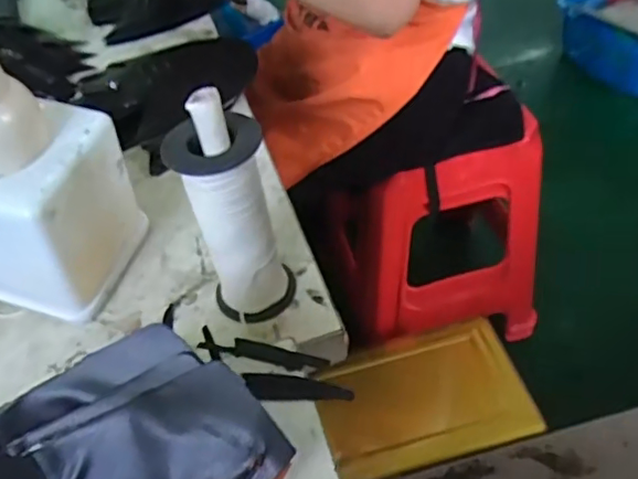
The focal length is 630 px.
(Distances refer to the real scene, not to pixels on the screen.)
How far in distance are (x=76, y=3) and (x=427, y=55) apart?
50.2cm

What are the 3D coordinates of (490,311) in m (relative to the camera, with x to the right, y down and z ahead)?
(0.341, 0.144, 1.248)

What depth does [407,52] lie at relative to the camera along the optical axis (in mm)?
790

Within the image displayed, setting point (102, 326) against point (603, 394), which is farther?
point (603, 394)

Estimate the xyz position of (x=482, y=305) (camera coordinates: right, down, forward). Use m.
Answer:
(0.319, 0.128, 1.221)

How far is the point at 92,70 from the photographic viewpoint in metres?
0.750

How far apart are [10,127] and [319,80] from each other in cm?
51.9

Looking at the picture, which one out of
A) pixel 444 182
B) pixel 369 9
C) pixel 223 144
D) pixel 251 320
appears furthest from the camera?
pixel 444 182

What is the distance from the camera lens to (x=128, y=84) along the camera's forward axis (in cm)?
65.2

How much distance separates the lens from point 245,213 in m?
0.387

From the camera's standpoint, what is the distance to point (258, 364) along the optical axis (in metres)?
0.387

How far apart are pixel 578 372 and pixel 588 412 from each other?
84mm

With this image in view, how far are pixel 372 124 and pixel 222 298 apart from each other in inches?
17.50

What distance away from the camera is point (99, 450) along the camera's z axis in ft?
0.999

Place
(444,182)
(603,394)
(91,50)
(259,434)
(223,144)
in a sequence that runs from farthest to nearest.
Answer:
(603,394) → (444,182) → (91,50) → (223,144) → (259,434)

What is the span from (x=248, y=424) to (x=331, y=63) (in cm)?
63.9

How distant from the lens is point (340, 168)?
976 millimetres

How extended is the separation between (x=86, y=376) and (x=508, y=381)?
32.78 inches

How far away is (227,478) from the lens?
11.44 inches

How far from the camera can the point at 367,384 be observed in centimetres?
100.3

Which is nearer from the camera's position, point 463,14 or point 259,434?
point 259,434

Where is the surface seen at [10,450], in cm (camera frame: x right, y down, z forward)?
(-15.0, 10.3, 30.6)
